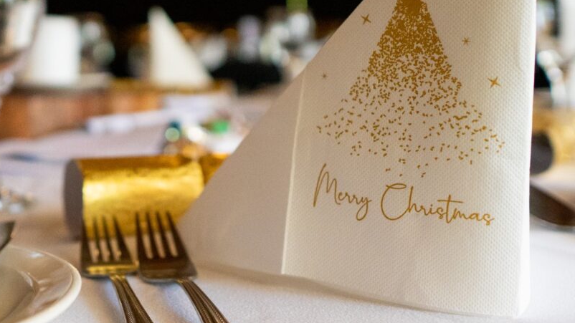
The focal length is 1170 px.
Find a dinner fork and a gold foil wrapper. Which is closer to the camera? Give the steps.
Dinner fork: at (211, 317), depth ~ 45.9 cm
Gold foil wrapper: at (133, 186), depth ~ 60.7 cm
Comparison: 45.9 < 60.7
Closer: dinner fork
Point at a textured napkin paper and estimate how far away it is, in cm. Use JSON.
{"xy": [404, 122], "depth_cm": 49.8}
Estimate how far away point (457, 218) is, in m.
0.48
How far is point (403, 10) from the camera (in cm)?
50.0
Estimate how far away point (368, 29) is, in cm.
50.9
